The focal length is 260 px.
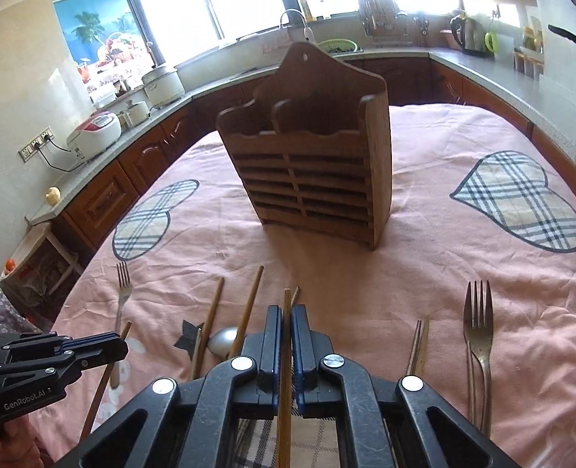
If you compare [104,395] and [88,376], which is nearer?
[104,395]

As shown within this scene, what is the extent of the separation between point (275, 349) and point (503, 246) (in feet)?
0.797

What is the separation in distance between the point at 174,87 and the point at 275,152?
1786 mm

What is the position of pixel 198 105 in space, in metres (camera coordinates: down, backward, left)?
(-0.852, -1.458, 0.582)

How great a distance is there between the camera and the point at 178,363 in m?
0.198

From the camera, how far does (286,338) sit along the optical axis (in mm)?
103

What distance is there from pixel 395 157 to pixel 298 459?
369mm

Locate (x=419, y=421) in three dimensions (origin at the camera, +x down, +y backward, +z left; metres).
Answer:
(0.047, -0.046, -0.034)

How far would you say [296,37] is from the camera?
56.81 inches

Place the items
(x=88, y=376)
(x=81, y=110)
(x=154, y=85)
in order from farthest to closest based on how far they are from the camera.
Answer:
(x=154, y=85) > (x=81, y=110) > (x=88, y=376)

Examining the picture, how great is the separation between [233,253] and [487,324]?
0.262 metres

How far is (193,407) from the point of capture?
58 millimetres

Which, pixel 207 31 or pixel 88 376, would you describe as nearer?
pixel 88 376

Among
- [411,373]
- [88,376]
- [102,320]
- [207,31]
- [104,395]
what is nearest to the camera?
[411,373]

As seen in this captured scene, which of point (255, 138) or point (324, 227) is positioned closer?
point (255, 138)

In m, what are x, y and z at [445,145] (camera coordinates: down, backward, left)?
(-0.140, -0.329, -0.245)

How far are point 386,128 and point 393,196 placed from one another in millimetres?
112

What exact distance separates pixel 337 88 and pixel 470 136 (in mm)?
300

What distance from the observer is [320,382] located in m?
0.070

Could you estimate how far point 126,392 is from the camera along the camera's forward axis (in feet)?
0.600

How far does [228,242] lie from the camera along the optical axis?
0.982ft

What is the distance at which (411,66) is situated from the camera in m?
1.003

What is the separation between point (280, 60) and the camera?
160.0 cm
